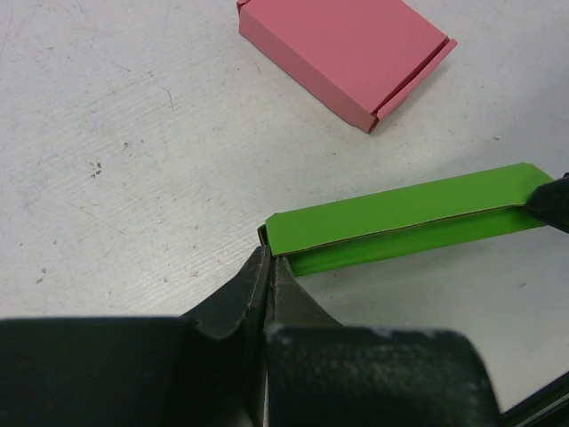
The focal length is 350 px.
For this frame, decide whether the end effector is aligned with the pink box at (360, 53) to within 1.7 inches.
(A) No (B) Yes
(A) No
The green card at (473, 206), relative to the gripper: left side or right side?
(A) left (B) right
(B) right
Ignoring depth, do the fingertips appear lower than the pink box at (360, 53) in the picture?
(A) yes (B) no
(A) yes
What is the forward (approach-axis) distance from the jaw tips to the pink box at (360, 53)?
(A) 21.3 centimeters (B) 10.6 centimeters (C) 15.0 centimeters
(C) 15.0 centimeters
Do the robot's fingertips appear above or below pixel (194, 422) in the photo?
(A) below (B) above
(B) above
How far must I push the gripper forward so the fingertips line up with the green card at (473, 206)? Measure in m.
0.015 meters
